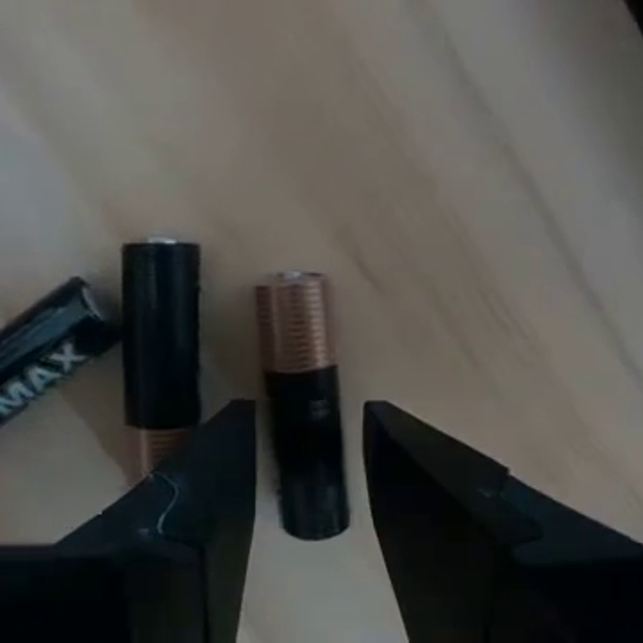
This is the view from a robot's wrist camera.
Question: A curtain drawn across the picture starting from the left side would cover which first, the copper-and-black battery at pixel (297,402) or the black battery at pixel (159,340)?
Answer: the black battery

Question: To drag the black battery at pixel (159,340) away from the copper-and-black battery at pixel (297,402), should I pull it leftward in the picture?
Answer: yes

